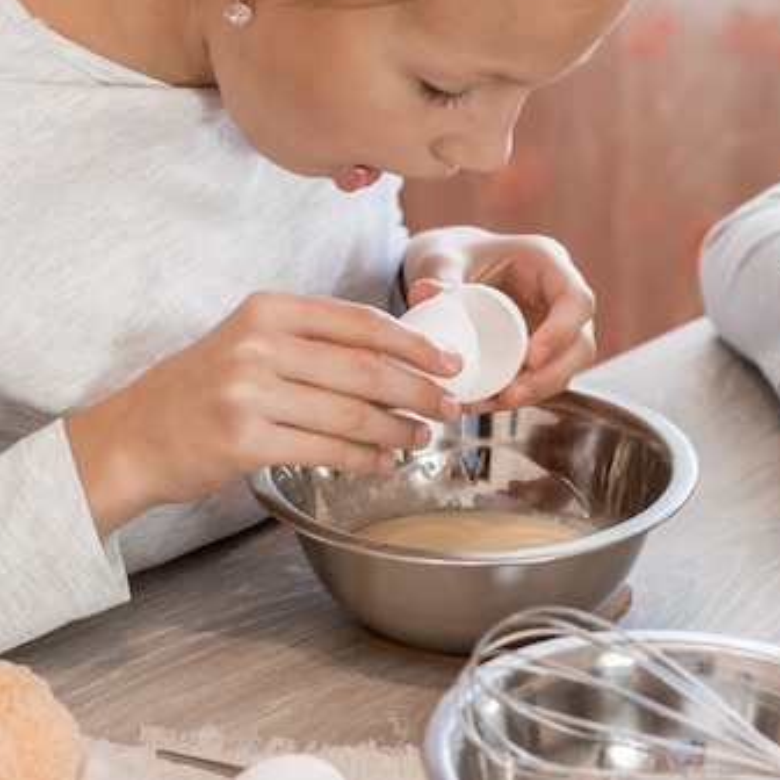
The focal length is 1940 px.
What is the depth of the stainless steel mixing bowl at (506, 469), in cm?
124.0
